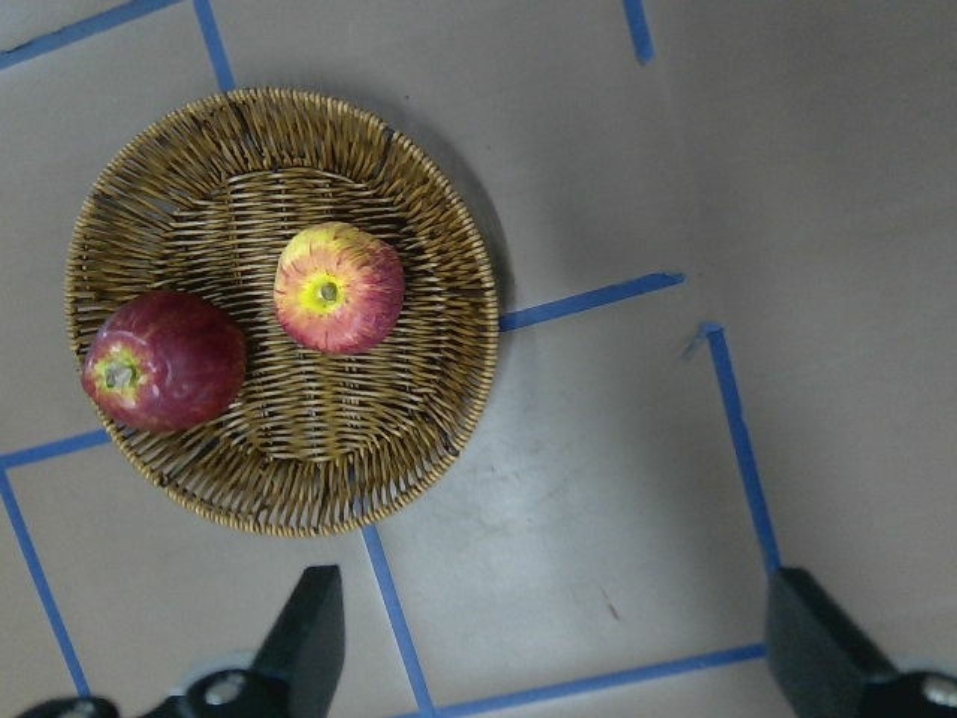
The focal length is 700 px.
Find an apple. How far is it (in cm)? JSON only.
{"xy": [340, 280], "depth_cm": 35.7}
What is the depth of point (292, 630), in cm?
11.6
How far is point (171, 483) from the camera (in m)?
0.420
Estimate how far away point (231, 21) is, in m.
0.405
